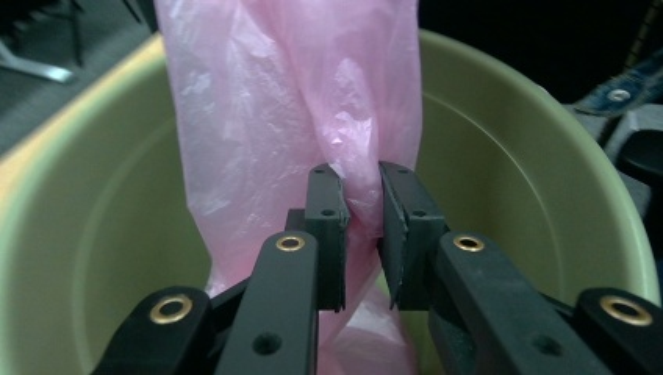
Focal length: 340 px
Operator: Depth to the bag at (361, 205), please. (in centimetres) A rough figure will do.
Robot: 10 cm
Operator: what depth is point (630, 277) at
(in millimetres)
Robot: 100 mm
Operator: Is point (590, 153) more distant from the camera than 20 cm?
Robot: no
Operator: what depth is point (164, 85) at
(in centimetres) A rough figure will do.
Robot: 17 cm
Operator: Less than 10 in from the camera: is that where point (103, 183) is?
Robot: yes
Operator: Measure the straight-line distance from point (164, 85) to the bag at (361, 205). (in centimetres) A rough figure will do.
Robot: 13 cm
